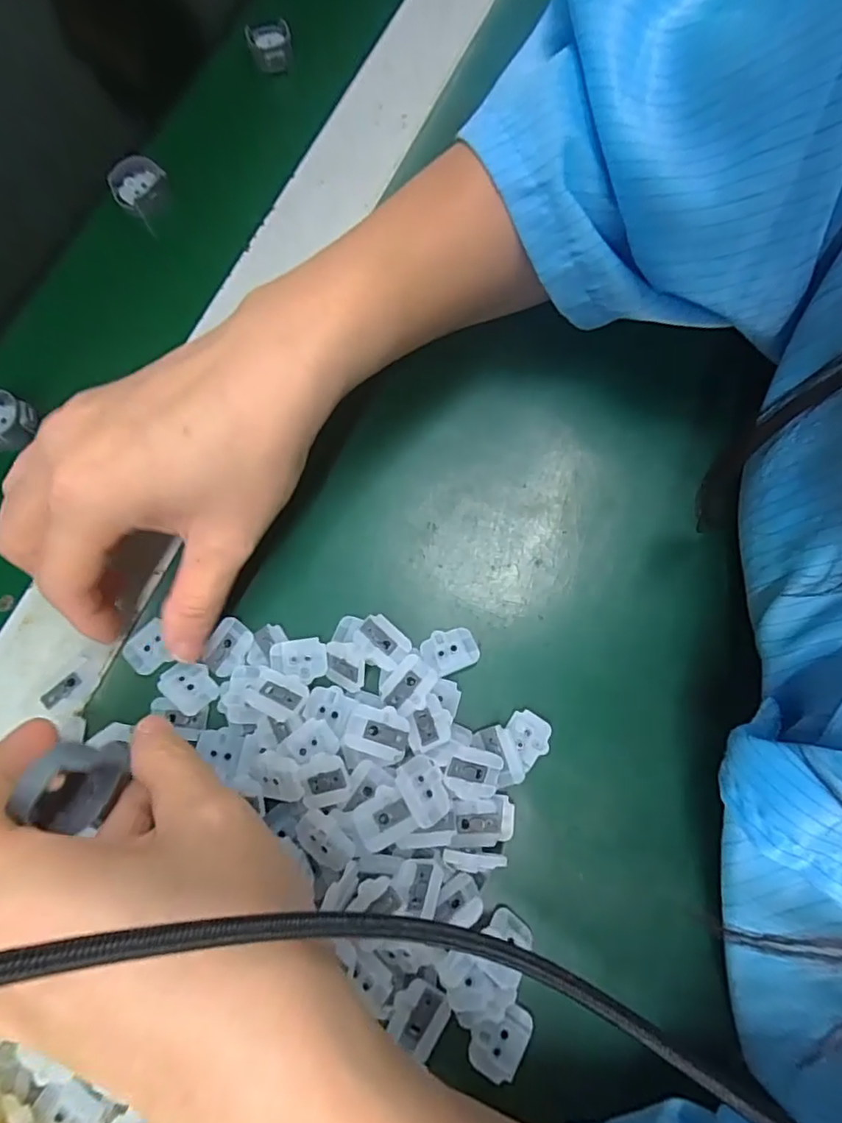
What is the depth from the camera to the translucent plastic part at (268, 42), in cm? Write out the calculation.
Opposite edges: (269, 22), (269, 74)
Actual size parallel to the image plane ~ 3.1 cm
Size in the image = 74 - 22 = 52 px
Focal length ~ 560 px
Distance from the camera = focal length * actual size / size in the image = 560 * 3.1 / 52 = 33.4 cm
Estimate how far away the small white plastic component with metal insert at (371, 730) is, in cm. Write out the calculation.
Opposite edges: (347, 722), (408, 742)
Actual size parallel to the image plane ~ 2.3 cm
Size in the image = sqrt((408 - 347)**2 + (742 - 722)**2) = 64 px
Distance from the camera = focal length * actual size / size in the image = 560 * 2.3 / 64 = 20.1 cm
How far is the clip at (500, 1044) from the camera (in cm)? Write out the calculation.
Opposite edges: (509, 1006), (508, 1083)
Actual size parallel to the image plane ~ 2.6 cm
Size in the image = sqrt((509 - 508)**2 + (1083 - 1006)**2) = 77 px
Distance from the camera = focal length * actual size / size in the image = 560 * 2.6 / 77 = 18.9 cm
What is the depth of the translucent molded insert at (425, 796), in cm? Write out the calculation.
Opposite edges: (409, 760), (439, 821)
Actual size parallel to the image plane ~ 2.3 cm
Size in the image = sqrt((439 - 409)**2 + (821 - 760)**2) = 68 px
Distance from the camera = focal length * actual size / size in the image = 560 * 2.3 / 68 = 18.9 cm
